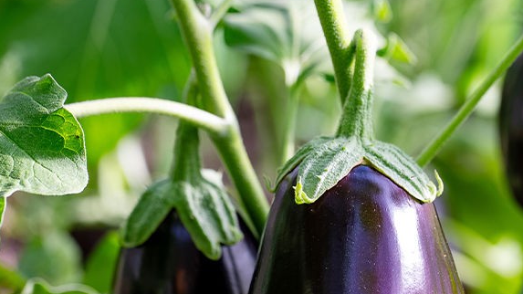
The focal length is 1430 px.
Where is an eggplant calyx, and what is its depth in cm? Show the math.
Position in the image: (355, 144)
Edges: (317, 199), (371, 35)
Span in pixels = √((371 - 317)² + (199 - 35)²) = 173 px
True span ≈ 8.2 cm
Distance from the camera = focal length · true span / span in pixels = 1430 · 8.2 / 173 = 67.8 cm
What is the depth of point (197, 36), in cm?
73.9
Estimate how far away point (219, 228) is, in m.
0.75
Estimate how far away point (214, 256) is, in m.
0.74
